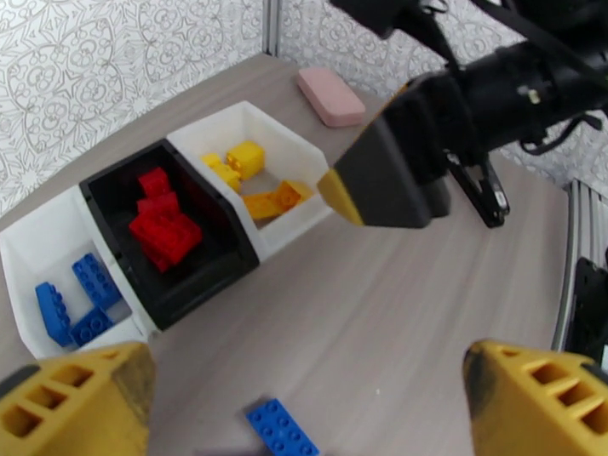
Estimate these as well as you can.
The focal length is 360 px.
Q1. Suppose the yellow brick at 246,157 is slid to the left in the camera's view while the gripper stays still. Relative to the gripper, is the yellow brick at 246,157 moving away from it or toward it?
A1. away from it

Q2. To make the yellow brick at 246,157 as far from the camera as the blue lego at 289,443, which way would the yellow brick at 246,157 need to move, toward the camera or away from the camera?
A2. toward the camera

